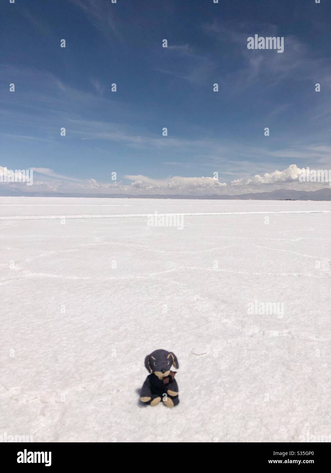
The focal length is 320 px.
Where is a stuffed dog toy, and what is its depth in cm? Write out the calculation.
Location: (160, 379)
Edges: (156, 405), (161, 350)
Size in the image = √((161 - 156)² + (405 - 350)²) = 55 px
True size ≈ 15.0 cm
Distance from the camera = focal length × true size / size in the image = 320 × 15.0 / 55 = 87.3 cm
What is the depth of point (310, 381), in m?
0.919
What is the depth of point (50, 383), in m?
0.920
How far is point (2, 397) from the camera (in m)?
0.885
